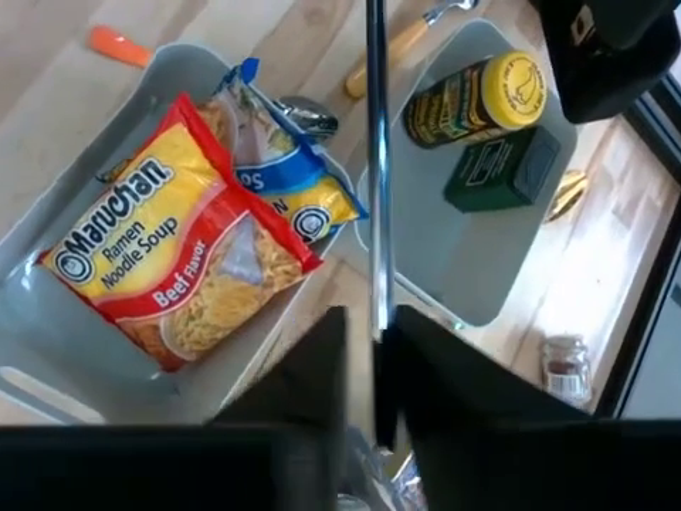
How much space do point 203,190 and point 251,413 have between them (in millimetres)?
182

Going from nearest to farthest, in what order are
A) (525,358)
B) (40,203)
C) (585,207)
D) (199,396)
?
(40,203)
(199,396)
(525,358)
(585,207)

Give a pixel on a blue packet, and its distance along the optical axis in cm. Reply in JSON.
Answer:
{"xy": [295, 185], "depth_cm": 24.8}

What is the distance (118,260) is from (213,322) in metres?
0.06

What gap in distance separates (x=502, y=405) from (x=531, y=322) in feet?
1.42

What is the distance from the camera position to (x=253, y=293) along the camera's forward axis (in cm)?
24.0

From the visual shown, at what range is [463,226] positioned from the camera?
416 mm

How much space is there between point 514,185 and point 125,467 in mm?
340

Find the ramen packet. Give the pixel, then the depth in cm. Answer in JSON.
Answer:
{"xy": [175, 249], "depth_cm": 23.4}

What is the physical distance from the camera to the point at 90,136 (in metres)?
0.29

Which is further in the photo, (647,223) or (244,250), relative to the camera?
(647,223)

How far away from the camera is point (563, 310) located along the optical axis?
0.48 m

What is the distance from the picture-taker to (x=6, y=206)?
27.0 cm

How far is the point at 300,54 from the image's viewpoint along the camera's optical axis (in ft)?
1.15

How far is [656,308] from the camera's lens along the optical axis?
0.53 meters

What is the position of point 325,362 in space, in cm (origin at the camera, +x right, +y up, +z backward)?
(-0.3, -1.8, -7.7)

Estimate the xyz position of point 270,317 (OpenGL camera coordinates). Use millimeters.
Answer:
(-40, -35, -264)

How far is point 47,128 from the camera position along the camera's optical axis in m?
0.28

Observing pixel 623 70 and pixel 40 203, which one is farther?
pixel 40 203
